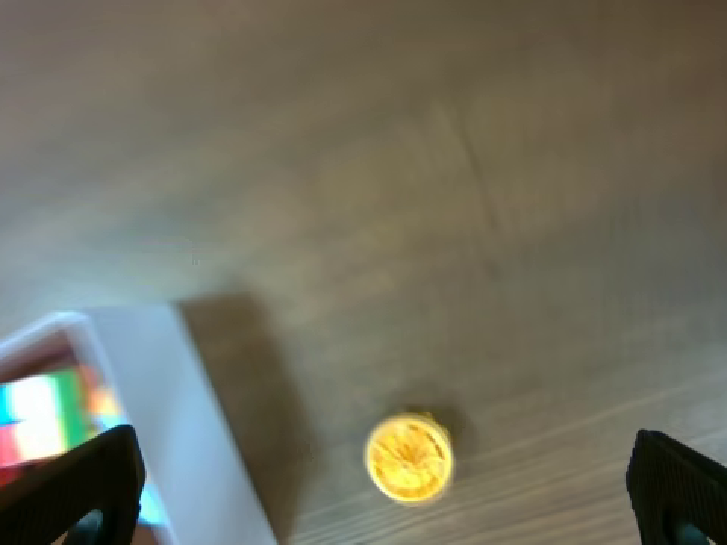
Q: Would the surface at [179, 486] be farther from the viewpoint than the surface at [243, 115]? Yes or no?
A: No
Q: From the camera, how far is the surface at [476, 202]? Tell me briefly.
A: The range from the camera to the surface at [476, 202] is 30.6 cm.
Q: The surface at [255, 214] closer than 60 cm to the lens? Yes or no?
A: Yes
